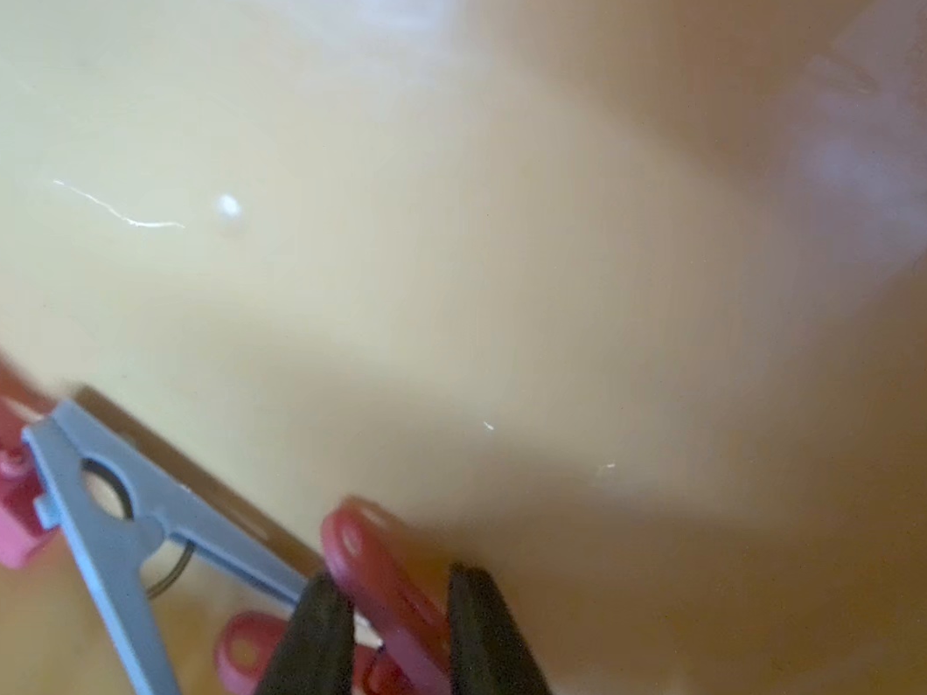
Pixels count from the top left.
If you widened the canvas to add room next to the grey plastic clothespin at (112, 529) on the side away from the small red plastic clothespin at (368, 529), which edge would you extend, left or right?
left
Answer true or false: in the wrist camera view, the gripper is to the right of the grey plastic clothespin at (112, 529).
true
